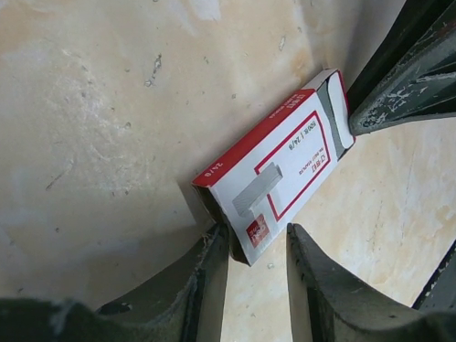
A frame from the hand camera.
From this vantage point, how far off is the white-and-red box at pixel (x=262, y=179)? Measure in cm.

15.0 centimeters

How far sideways must you move the gripper to be aligned with the white-and-red box? Measure in cm.

right: 0.3 centimeters

